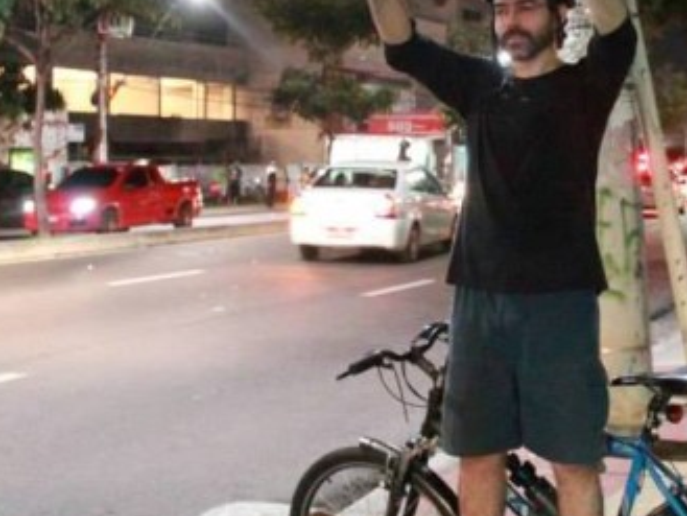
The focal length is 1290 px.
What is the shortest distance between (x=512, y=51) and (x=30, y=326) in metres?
10.5

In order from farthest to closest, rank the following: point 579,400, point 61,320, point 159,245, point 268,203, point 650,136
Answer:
point 268,203
point 159,245
point 61,320
point 650,136
point 579,400

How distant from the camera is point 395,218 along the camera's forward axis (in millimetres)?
20277

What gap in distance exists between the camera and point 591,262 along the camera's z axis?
11.1ft

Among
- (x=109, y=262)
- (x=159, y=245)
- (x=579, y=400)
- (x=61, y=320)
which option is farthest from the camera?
(x=159, y=245)

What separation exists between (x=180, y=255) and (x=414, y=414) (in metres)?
13.2

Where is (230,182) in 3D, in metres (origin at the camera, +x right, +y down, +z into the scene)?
(-4.14, -2.80, 48.46)

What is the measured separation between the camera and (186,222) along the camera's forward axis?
104 feet

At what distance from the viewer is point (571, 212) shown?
3.35m

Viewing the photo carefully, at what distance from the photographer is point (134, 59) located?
48194mm

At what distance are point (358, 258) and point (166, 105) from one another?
32.7 metres

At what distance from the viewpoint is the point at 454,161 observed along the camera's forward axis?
37937 mm

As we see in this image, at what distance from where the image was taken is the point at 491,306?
3.40 metres

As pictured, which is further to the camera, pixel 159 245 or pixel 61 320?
pixel 159 245

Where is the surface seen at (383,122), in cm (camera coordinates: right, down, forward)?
(111, -378, 3587)

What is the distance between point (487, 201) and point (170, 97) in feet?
167

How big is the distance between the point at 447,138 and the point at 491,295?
110ft

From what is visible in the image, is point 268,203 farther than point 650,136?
Yes

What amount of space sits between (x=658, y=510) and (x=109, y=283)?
14.4 m

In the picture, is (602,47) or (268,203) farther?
(268,203)

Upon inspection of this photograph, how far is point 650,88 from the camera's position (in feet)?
20.9

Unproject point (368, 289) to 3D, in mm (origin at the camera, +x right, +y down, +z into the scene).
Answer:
(334, 407, 16933)

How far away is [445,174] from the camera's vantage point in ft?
116
